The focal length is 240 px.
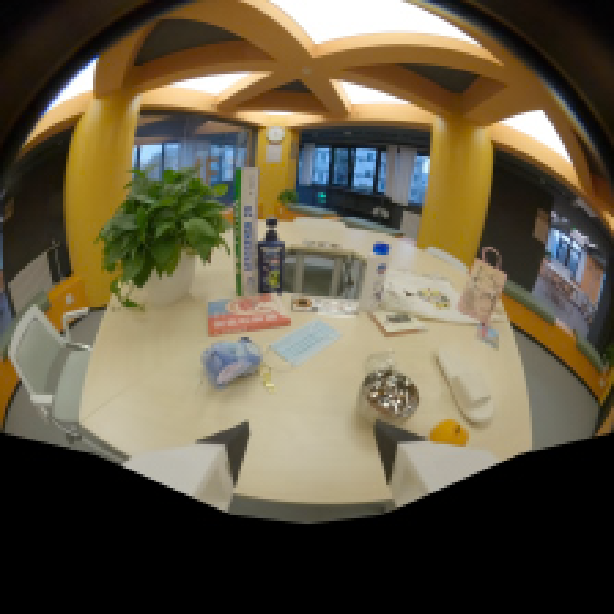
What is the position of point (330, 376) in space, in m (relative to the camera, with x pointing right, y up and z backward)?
(0.047, -0.140, -0.477)

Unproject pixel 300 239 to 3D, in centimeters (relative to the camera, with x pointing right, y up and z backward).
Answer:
(-3.9, 38.5, -130.1)

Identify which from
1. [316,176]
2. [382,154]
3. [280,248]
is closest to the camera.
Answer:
[280,248]

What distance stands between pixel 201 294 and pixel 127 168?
2.08m

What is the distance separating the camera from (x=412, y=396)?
13.95 inches

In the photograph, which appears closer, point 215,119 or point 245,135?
point 215,119

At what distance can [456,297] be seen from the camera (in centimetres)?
85.9

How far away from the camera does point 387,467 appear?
0.310ft

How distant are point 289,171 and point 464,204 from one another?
3.64m

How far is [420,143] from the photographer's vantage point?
338.6 centimetres

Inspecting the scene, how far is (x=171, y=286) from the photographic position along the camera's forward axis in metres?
0.62

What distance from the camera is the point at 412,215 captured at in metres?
4.13

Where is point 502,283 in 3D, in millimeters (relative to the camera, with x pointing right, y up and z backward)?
(718, 92, -652)

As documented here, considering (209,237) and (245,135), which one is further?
(245,135)

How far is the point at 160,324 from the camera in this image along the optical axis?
22.04 inches

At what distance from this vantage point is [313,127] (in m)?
3.74

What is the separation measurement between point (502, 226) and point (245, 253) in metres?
4.22

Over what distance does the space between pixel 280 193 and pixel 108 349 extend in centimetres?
473.2

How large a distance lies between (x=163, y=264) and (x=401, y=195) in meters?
5.02

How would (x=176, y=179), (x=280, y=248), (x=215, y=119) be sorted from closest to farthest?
(x=176, y=179)
(x=280, y=248)
(x=215, y=119)

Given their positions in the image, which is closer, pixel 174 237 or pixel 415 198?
pixel 174 237

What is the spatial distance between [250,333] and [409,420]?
1.351ft

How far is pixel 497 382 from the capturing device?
46.3 centimetres
